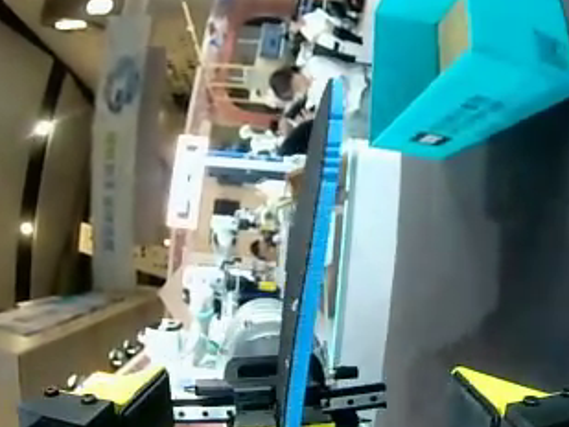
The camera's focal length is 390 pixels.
<question>Would you say the surface at (122, 300) is behind the surface at (67, 339), depth-wise, from the camera's view? (yes/no)</question>
<answer>yes</answer>
<question>Between the surface at (67, 339) and the surface at (172, 78), how far is it, in cm? Tell me briefly.</question>
<answer>As the crow flies, the surface at (172, 78) to the surface at (67, 339) is 469 cm.</answer>
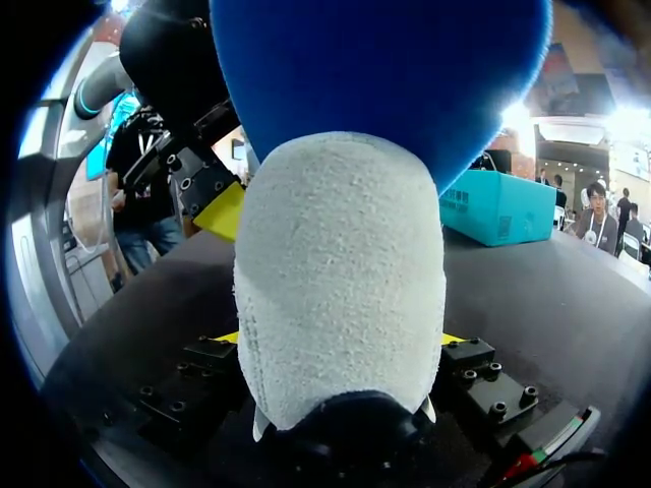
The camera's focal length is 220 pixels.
<question>Would you say the surface at (199, 310) is behind the surface at (214, 271), depth-wise, from the camera's view? (yes/no)</question>
<answer>no</answer>
<question>Between the surface at (214, 271) and the surface at (464, 252), how far is it, in cm? Tell me briefly.</question>
<answer>As the crow flies, the surface at (464, 252) to the surface at (214, 271) is 39 cm.</answer>
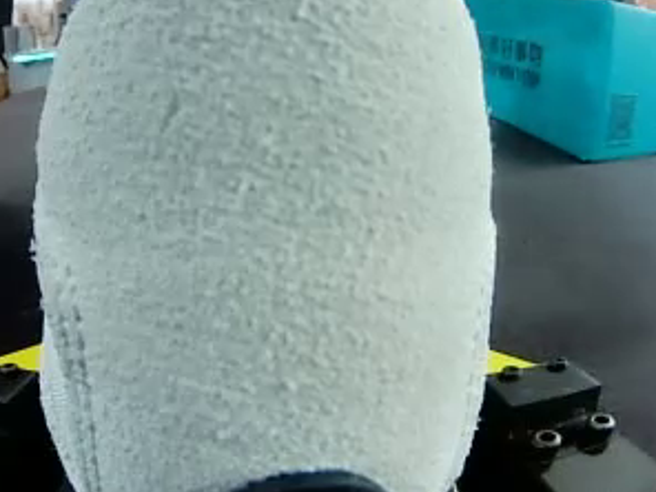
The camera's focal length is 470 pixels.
<question>Would you say the surface at (508, 105) is behind the surface at (601, 477), depth-wise, from the camera's view? (yes/no)</question>
<answer>yes</answer>
<question>Between the surface at (169, 236) and the surface at (355, 466), how far is it, in cm? Tell me briefly.</question>
<answer>As the crow flies, the surface at (355, 466) to the surface at (169, 236) is 3 cm.</answer>
